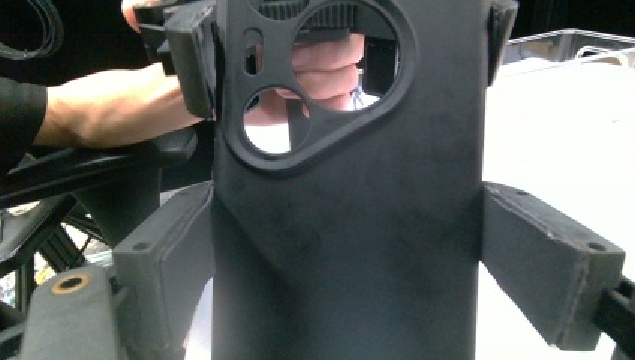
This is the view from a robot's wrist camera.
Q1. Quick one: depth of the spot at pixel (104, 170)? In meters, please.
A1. It's roughly 0.346 m from the lens.

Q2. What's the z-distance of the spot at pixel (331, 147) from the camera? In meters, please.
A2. The spot at pixel (331, 147) sits about 0.080 m away.

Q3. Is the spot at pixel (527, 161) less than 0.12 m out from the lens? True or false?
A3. false

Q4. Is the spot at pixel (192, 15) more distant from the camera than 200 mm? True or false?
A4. false

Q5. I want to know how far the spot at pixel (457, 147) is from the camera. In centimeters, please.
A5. Roughly 8.2 cm.

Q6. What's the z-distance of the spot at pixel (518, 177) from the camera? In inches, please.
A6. The camera is 10.8 in from the spot at pixel (518, 177).

